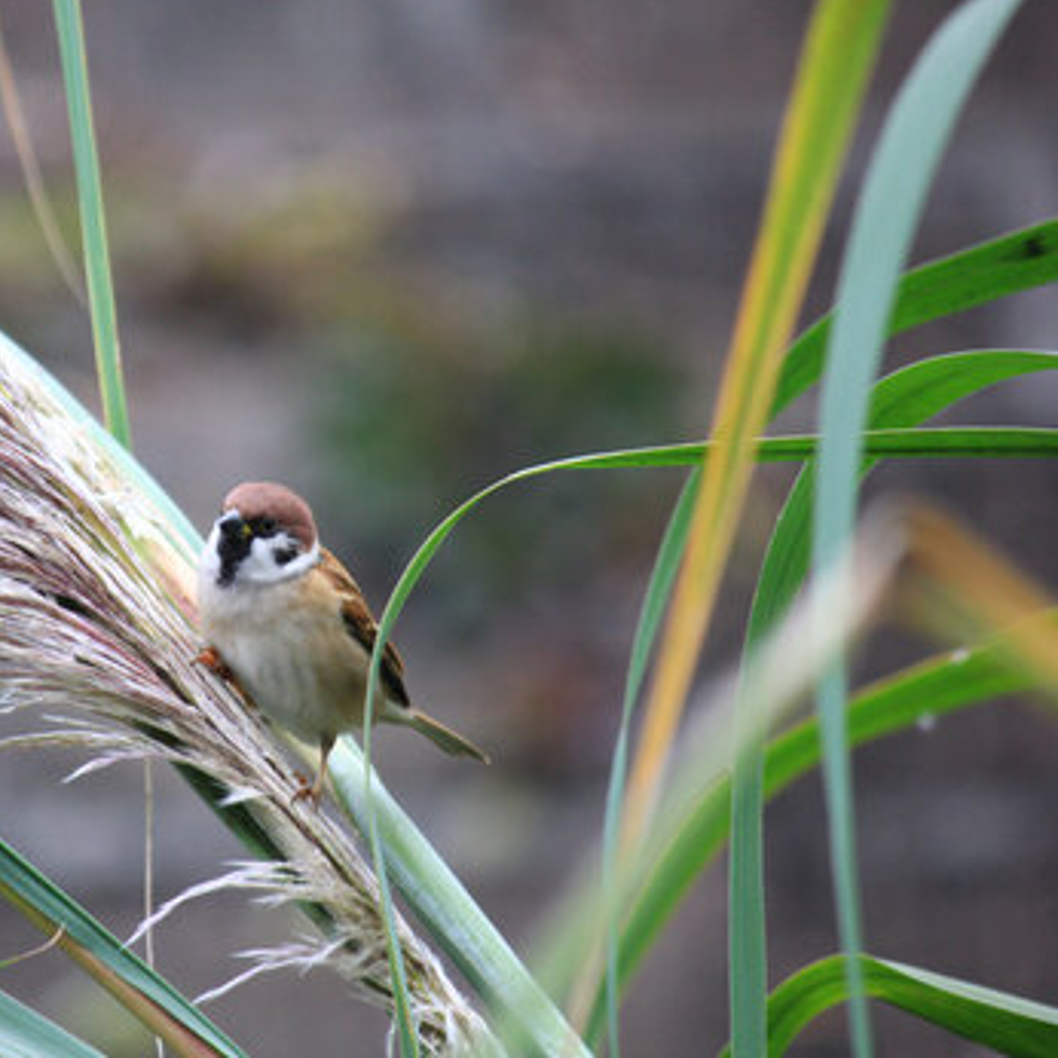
1. What is the distance between the camera and the bird at <298, 628>? Answer in inches.
~30.7 inches
